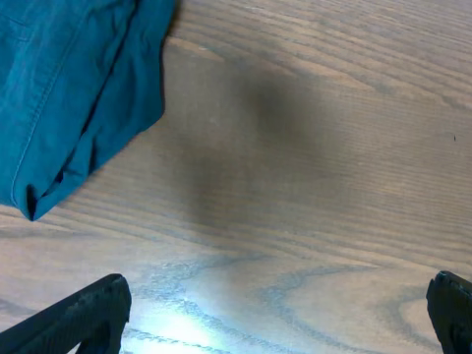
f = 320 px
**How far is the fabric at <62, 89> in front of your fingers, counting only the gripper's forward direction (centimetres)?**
roughly 16.4 centimetres

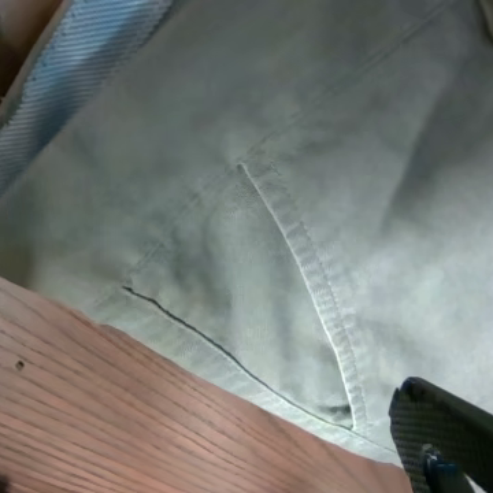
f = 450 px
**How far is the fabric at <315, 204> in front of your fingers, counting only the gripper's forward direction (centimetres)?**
roughly 4.9 centimetres

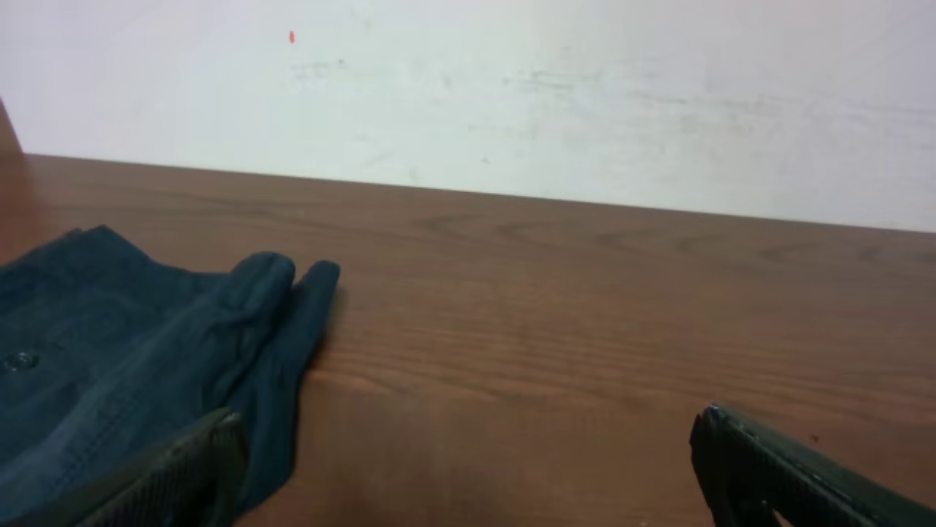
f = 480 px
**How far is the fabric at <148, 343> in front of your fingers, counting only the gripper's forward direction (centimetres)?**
roughly 13.7 centimetres

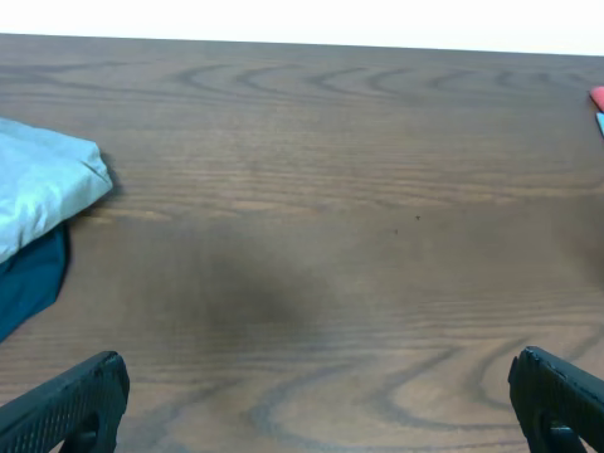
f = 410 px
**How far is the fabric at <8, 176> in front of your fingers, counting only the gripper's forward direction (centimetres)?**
roughly 27.8 centimetres

